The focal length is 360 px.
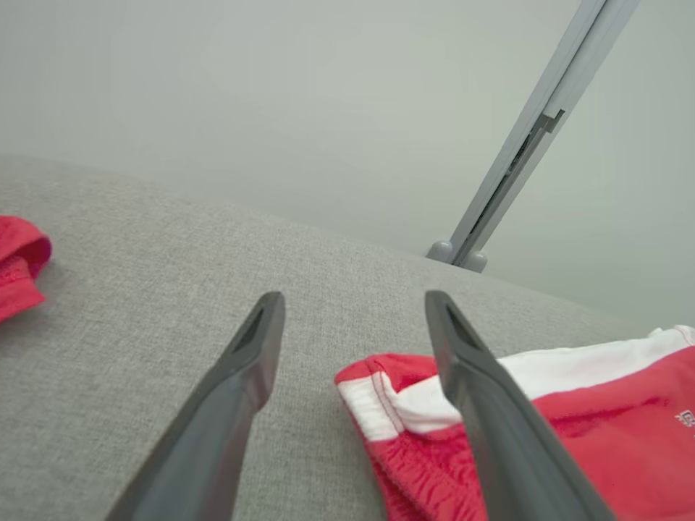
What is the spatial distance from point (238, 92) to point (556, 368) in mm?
540

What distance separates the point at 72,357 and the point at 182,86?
0.505 meters

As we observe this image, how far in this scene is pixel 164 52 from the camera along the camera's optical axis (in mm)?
511

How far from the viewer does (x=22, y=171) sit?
263mm

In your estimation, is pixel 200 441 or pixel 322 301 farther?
pixel 322 301

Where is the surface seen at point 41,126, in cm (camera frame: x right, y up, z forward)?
(-48.7, 21.4, 57.6)

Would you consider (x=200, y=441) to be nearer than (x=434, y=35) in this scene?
Yes

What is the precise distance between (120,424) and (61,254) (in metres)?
0.115

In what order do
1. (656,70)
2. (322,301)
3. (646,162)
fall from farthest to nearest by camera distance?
(646,162) > (656,70) > (322,301)

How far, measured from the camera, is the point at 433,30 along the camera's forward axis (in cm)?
48.2

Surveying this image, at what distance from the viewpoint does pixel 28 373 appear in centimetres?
13.7

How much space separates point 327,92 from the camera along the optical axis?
53.2cm

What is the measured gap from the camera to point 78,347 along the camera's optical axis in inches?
5.97

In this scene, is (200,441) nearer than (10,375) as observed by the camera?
Yes

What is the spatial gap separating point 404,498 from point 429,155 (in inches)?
21.11

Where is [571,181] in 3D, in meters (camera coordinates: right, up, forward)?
(0.377, 0.134, 0.583)

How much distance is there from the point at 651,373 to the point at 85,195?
40.3 centimetres

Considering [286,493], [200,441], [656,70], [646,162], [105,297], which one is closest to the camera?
[200,441]

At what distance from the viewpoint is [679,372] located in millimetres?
229

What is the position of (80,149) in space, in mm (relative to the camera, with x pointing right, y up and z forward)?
(-436, 182, 596)

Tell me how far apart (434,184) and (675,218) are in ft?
1.474

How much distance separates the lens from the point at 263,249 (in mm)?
257

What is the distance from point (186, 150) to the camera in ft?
1.935
